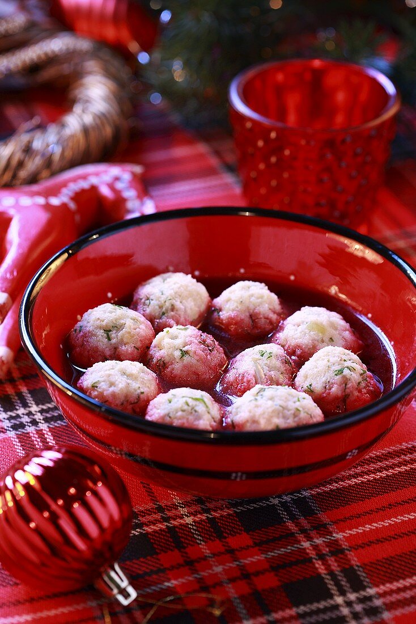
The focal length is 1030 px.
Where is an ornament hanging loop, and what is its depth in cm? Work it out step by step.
Position in the image: (116, 585)
Edges: (103, 572), (132, 601)
Size in the image = √((132 - 103)² + (601 - 572)²) = 41 px
Physical size ≈ 1.3 cm
Distance from the camera = focal length × physical size / size in the image = 1030 × 1.3 / 41 = 32.7 cm
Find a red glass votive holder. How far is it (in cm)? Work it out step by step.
Position in the image: (312, 135)
Edges: (233, 80), (381, 181)
Size in the image = √((381 - 233)² + (181 - 80)²) = 179 px
Physical size ≈ 8.6 cm
Distance from the camera = focal length × physical size / size in the image = 1030 × 8.6 / 179 = 49.5 cm
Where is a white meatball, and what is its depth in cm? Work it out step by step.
Position in the image: (272, 409)
Edges: (227, 414), (317, 407)
Size in the image = √((317 - 227)² + (414 - 407)²) = 90 px
Physical size ≈ 3.0 cm
Distance from the camera = focal length × physical size / size in the image = 1030 × 3.0 / 90 = 34.3 cm
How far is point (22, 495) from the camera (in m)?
0.33
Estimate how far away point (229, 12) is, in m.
0.57
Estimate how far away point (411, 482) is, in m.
0.38
